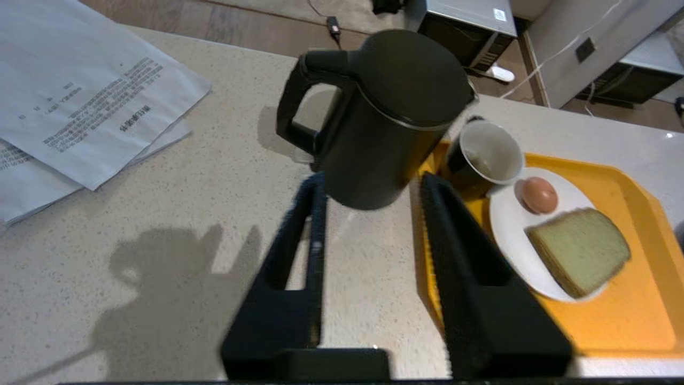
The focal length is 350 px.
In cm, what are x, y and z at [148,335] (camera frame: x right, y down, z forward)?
(-19.5, 14.2, 34.6)

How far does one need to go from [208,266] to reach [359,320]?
18.4 cm

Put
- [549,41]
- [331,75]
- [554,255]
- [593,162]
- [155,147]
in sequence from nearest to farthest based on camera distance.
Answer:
1. [331,75]
2. [155,147]
3. [554,255]
4. [593,162]
5. [549,41]

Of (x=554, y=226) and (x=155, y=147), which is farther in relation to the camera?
(x=554, y=226)

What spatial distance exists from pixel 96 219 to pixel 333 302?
0.925ft

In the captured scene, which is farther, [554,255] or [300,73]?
[554,255]

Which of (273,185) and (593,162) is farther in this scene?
(593,162)

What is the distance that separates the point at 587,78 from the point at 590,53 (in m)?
0.123

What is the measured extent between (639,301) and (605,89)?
6.712ft

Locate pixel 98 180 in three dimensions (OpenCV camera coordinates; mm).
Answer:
(-274, -18, 385)

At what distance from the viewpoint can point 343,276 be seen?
417mm

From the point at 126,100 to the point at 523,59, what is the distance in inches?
89.93

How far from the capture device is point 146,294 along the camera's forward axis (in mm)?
360

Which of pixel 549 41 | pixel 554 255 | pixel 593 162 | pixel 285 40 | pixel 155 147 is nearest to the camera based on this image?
pixel 155 147

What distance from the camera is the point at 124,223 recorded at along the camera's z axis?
384 millimetres

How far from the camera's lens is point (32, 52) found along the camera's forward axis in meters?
0.441

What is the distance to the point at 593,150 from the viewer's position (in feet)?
2.041

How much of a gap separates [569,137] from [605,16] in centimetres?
145.6

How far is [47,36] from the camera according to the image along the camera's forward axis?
18.00 inches

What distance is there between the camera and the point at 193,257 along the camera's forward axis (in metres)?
0.386

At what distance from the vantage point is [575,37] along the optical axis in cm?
173.5

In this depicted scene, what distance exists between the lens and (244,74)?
20.10 inches

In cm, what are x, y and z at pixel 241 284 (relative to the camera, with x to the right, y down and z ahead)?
(-11.2, 9.9, 38.7)
